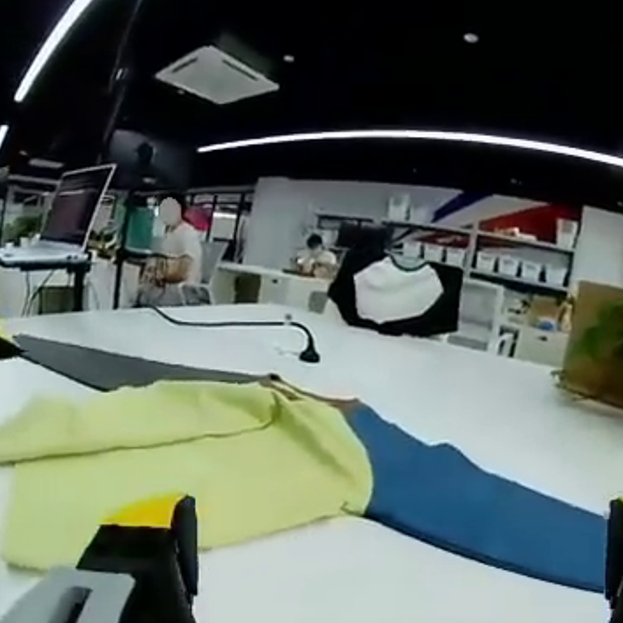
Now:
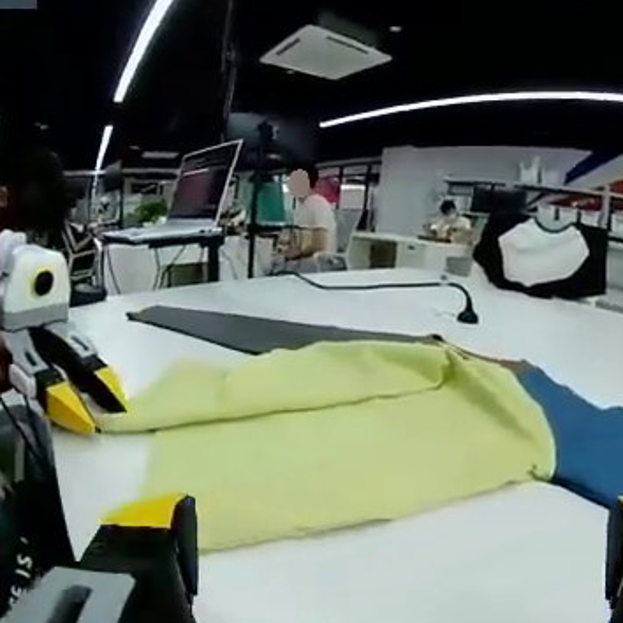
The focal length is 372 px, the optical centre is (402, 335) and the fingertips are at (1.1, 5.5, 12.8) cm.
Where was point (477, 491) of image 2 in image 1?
[290, 526]
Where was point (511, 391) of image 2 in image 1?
[335, 430]
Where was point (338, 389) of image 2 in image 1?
[173, 428]
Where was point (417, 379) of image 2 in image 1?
[246, 418]
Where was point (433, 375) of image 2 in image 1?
[261, 415]
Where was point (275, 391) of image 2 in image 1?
[115, 428]
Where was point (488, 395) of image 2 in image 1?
[310, 434]
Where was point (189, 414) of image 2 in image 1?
[42, 448]
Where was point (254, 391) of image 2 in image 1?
[97, 428]
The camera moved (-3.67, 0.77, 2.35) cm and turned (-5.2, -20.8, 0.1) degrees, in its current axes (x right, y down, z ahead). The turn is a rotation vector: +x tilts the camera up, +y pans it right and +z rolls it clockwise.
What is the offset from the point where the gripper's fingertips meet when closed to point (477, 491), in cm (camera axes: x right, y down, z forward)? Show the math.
In image 1: (290, 526)
Lens distortion: too large to triangulate
Estimated depth ≈ 21.2 cm
Right of the camera ≈ 4.6 cm
Down from the camera ≈ 9.7 cm
Offset = (right, down, depth) − fingertips = (4.6, 9.7, 21.2) − (1.1, 5.5, 12.8) = (3.5, 4.2, 8.4) cm
Between the fingers? no
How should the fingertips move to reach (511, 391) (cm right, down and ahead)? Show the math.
In image 1: (335, 430)
Lens distortion: too large to triangulate
Estimated depth ≈ 33.9 cm
Right of the camera ≈ 10.3 cm
Down from the camera ≈ 5.3 cm
Offset = (right, down, depth) − fingertips = (10.3, 5.3, 33.9) − (1.1, 5.5, 12.8) = (9.2, -0.2, 21.1) cm
Between the fingers? no
